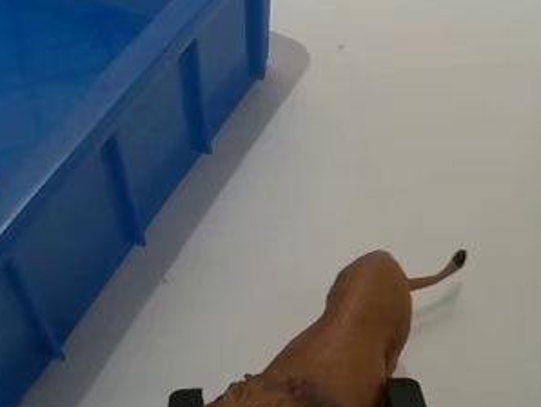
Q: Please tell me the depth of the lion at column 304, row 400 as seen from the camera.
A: 15 cm
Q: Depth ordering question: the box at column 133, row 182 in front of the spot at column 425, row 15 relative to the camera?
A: yes
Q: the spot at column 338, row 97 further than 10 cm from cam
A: yes
